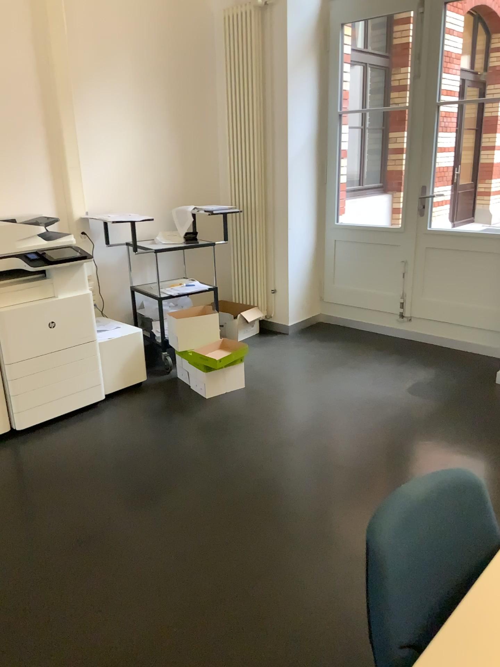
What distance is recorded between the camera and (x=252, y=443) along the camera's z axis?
303 centimetres

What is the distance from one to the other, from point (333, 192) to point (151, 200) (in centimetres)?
157

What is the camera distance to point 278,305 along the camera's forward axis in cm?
484

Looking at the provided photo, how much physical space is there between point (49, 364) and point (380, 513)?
261cm

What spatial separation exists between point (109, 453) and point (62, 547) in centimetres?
74

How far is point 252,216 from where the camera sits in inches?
185

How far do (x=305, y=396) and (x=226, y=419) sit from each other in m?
0.58

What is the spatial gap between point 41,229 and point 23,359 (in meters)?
1.02

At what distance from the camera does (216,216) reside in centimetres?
422

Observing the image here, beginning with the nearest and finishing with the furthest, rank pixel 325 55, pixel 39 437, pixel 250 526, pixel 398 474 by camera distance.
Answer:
1. pixel 250 526
2. pixel 398 474
3. pixel 39 437
4. pixel 325 55

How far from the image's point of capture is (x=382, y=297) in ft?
15.4

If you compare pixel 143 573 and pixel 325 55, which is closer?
pixel 143 573

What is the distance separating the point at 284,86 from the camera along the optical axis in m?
4.36

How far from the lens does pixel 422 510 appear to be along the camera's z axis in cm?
108

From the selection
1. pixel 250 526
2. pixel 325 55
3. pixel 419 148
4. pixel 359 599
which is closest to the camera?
pixel 359 599

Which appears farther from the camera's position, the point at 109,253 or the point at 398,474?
the point at 109,253

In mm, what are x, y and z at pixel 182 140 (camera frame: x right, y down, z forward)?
(-555, -1545, 4613)

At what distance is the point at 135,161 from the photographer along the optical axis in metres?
4.32

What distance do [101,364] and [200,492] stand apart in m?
1.31

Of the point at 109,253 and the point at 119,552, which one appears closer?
the point at 119,552

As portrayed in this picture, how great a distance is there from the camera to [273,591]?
1985 millimetres

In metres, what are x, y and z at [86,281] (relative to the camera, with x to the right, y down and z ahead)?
(-0.99, -0.27, 3.37)

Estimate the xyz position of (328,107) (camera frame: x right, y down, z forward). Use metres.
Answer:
(0.65, -1.81, 4.56)
